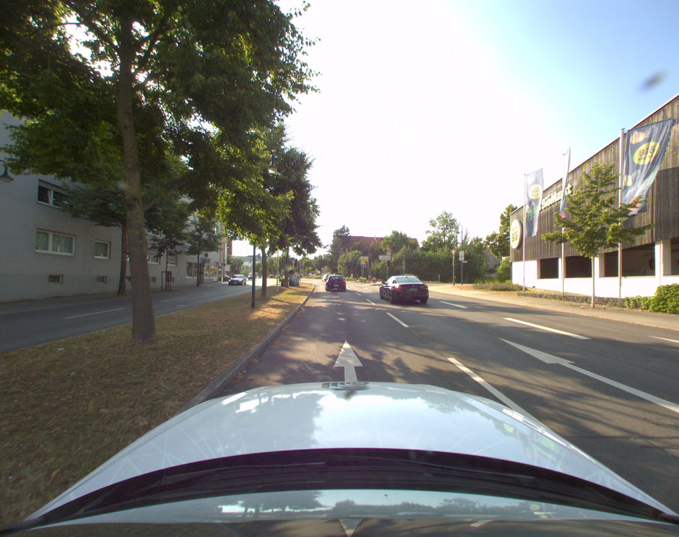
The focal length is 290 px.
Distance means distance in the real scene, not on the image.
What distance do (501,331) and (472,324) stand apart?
104 cm

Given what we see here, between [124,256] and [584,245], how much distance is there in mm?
26199

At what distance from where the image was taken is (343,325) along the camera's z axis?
28.6ft

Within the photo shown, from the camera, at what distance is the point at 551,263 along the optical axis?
31348 millimetres

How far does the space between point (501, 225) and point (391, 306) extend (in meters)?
30.6

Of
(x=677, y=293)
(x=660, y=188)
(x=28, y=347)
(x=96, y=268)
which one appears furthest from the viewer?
(x=96, y=268)

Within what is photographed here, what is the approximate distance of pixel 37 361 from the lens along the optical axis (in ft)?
15.7

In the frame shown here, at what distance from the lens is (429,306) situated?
1324cm

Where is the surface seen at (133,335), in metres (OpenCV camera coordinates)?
(-4.66, 1.50, 6.59)

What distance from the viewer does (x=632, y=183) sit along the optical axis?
12499mm

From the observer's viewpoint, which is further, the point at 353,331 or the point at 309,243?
the point at 309,243

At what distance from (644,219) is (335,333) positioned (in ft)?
53.6

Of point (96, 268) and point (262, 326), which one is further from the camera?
point (96, 268)

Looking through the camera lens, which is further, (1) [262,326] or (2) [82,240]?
(2) [82,240]

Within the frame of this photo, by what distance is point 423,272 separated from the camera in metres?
56.1

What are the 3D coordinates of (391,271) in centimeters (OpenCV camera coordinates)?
(1072, 68, 6003)

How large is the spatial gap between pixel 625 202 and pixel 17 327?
76.2ft

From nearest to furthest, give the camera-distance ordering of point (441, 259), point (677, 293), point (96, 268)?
point (677, 293) < point (96, 268) < point (441, 259)

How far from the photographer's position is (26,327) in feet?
28.9

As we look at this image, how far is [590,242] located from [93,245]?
28.8 metres

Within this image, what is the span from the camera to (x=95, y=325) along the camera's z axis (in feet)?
29.4

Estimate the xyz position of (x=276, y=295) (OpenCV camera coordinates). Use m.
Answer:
(-4.30, 1.82, 19.95)

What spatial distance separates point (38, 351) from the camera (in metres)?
5.51
